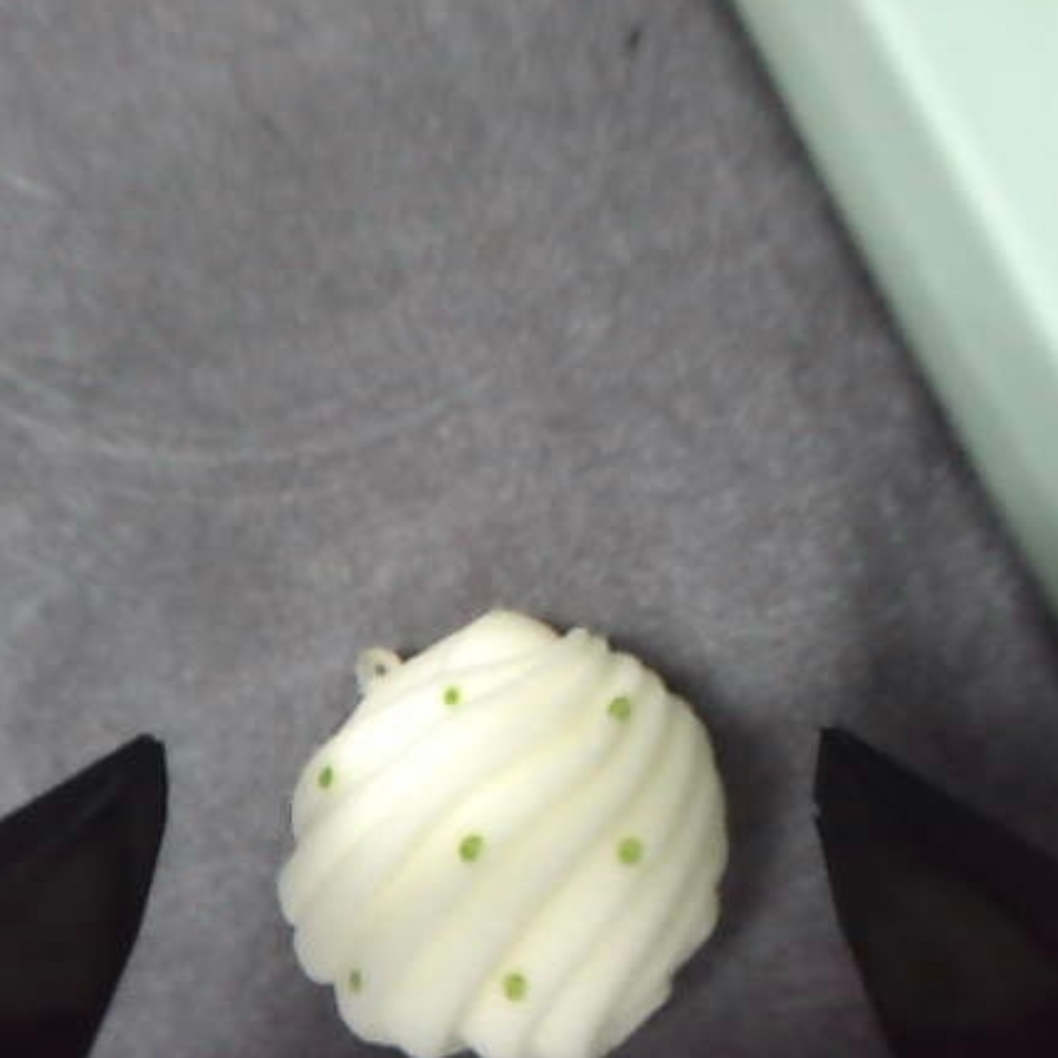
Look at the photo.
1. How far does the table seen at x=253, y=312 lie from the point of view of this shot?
About 6.8 in
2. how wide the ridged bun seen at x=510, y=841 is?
About 2.1 in
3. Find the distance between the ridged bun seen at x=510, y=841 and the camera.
About 5.0 in
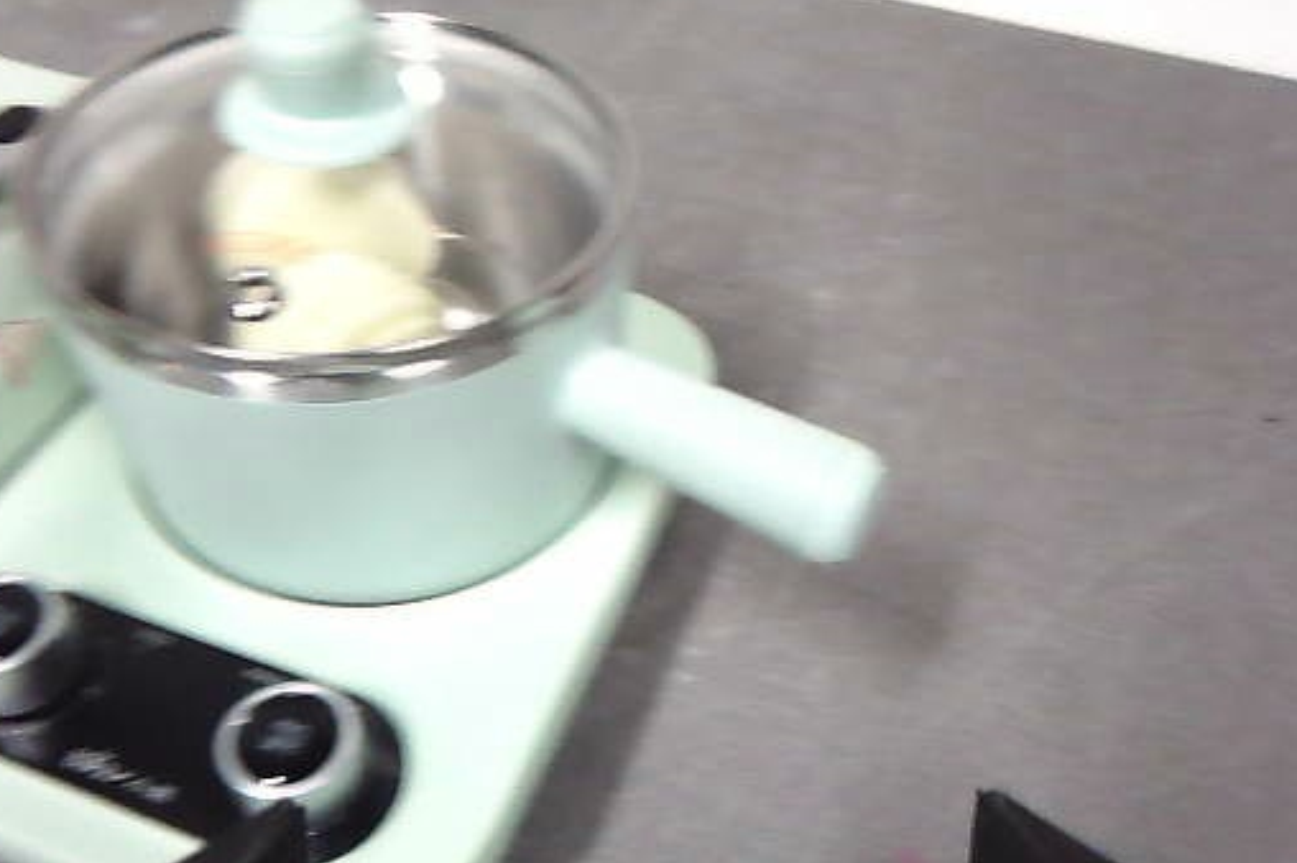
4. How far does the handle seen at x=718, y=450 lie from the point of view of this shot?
About 11.1 in
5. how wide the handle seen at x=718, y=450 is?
About 1.1 in
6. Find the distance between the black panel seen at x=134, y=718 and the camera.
About 11.8 in
